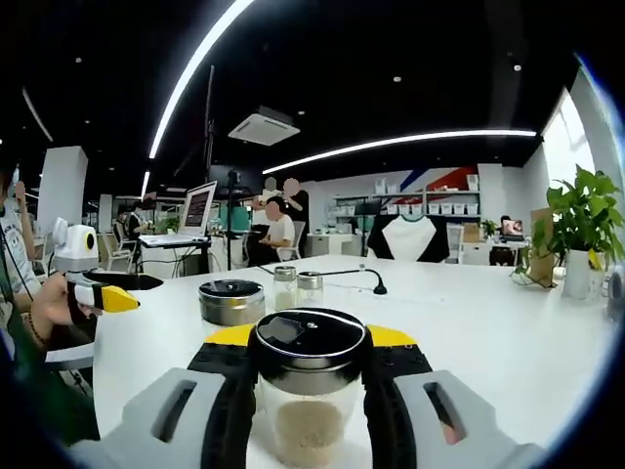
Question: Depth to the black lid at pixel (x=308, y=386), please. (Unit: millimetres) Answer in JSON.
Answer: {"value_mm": 71}

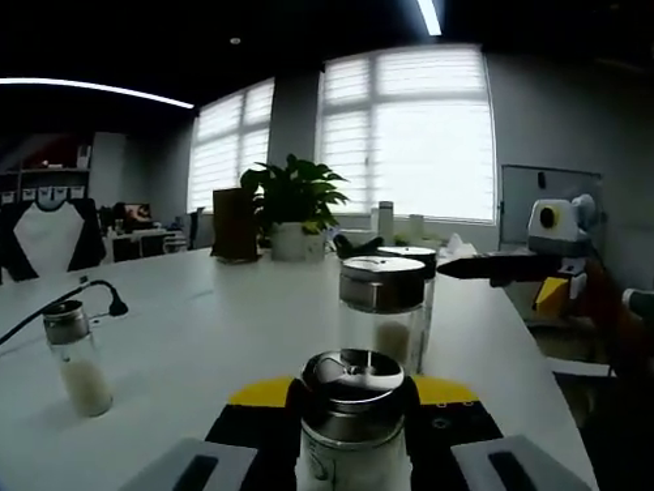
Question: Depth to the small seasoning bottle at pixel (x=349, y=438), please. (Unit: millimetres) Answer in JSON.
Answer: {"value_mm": 89}

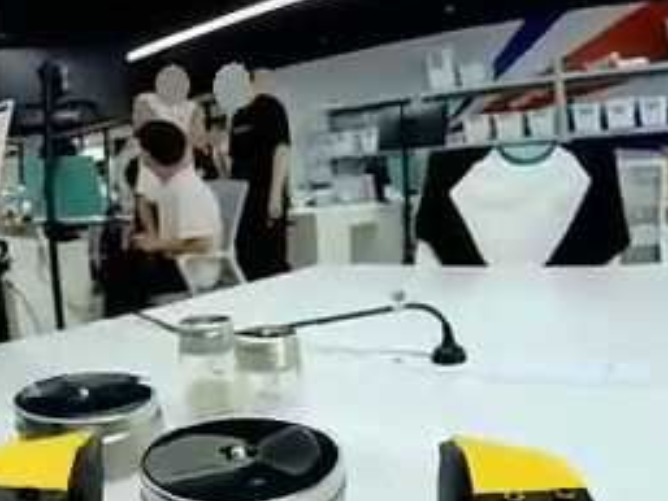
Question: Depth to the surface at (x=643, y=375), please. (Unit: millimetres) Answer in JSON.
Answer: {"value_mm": 445}

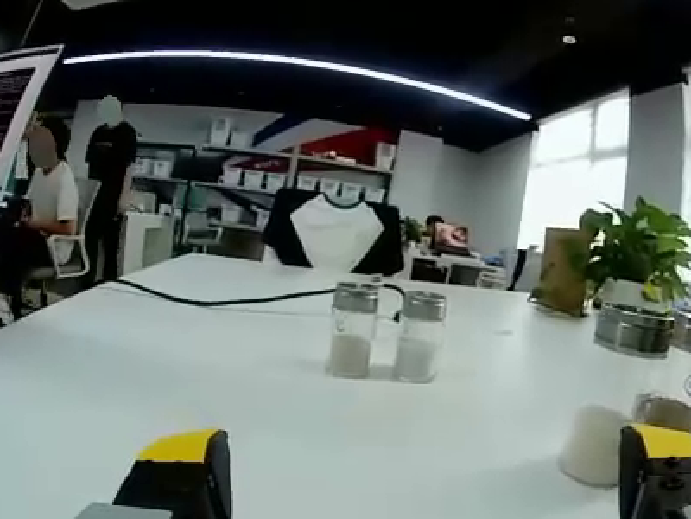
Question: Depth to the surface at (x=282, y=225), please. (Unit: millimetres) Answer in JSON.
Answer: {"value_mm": 1197}

